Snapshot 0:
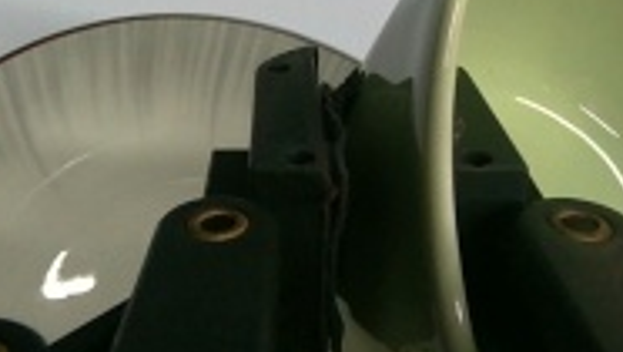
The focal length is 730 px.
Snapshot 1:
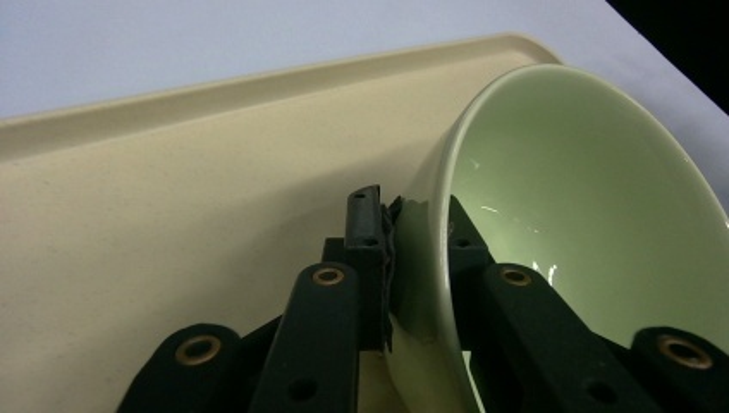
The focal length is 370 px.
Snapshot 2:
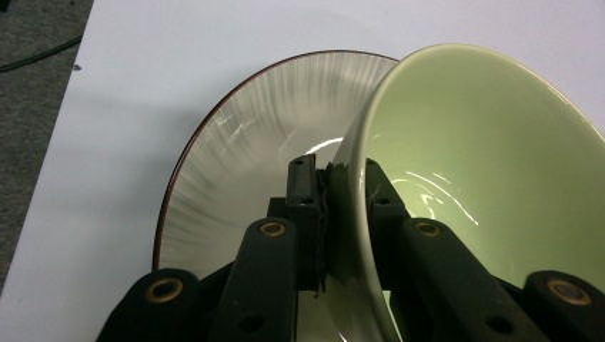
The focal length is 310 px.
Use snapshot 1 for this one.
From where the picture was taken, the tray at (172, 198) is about 14 centimetres away.
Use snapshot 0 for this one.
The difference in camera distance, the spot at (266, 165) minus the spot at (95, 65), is -9 centimetres.
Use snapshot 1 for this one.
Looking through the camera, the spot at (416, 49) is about 22 centimetres away.
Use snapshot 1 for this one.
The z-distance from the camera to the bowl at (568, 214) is 18 centimetres.
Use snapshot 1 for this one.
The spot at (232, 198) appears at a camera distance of 14 centimetres.
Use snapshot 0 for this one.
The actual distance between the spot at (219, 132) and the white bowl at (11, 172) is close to 6 centimetres.
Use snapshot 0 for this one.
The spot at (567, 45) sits 17 centimetres from the camera.
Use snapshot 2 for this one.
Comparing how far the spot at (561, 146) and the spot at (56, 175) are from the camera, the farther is the spot at (561, 146).
